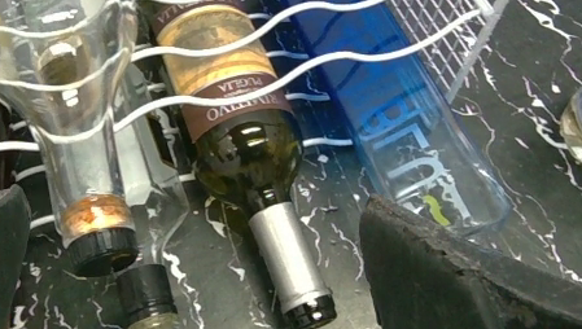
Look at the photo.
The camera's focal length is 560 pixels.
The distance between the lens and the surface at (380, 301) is 0.139 m.
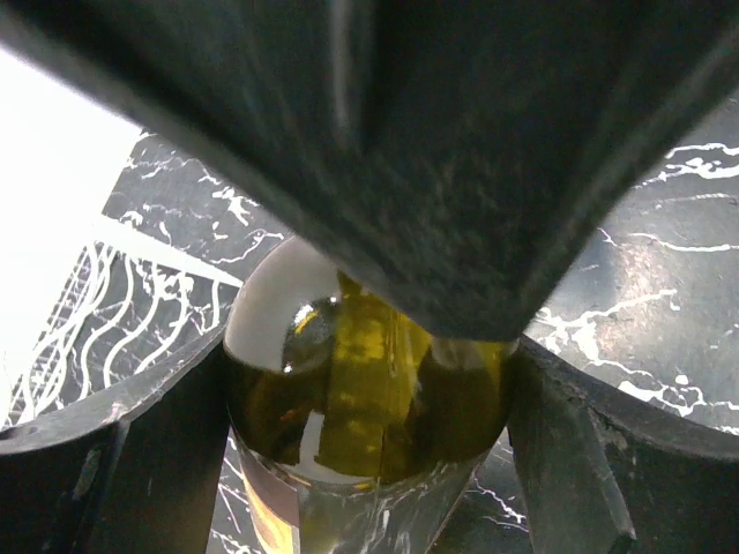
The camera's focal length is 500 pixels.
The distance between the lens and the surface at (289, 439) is 0.106 m.
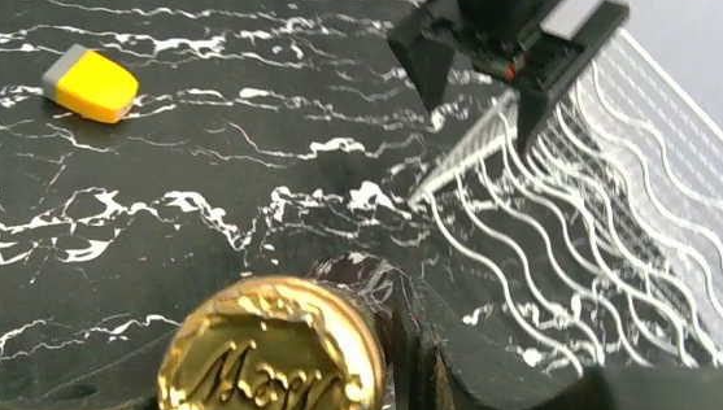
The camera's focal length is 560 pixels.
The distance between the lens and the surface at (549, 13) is 0.373 m.
